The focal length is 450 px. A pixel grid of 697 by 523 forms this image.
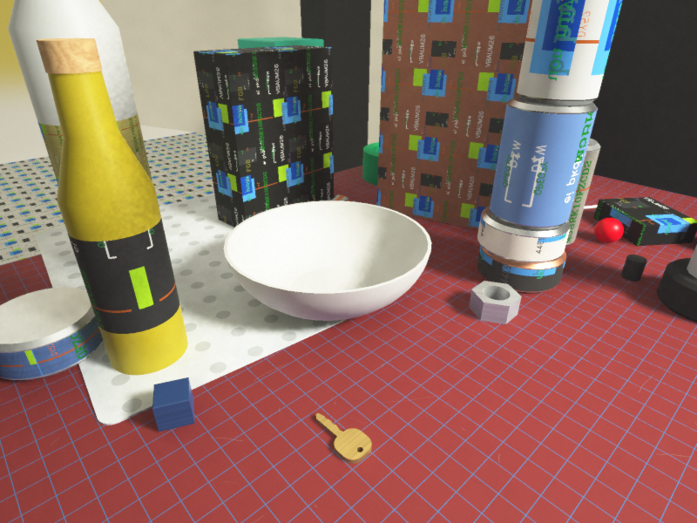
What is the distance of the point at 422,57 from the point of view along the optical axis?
0.524 metres

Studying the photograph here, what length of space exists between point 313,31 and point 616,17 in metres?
1.792

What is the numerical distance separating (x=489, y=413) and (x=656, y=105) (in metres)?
0.633

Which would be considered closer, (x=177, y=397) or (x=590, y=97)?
(x=177, y=397)

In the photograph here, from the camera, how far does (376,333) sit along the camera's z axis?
1.292ft

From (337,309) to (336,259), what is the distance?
14.8 centimetres

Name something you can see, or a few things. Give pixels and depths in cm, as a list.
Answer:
- bowl (328, 258): 49.5 cm
- can (540, 162): 38.6 cm
- cap (633, 268): 46.6 cm
- nut (491, 307): 40.1 cm

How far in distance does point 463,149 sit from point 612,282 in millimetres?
223

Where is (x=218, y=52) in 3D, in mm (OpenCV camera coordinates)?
(-141, -226, 485)

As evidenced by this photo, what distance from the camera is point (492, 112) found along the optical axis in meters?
0.513

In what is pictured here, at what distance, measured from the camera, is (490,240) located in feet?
1.443

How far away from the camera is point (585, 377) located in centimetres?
34.6

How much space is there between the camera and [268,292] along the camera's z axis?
352mm

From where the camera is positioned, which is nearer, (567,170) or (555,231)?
(567,170)

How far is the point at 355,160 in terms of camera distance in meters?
2.243

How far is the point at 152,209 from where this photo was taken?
30.7 centimetres

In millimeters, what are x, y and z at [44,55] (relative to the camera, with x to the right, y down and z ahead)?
(-171, -116, 252)

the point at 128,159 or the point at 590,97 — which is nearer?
the point at 128,159
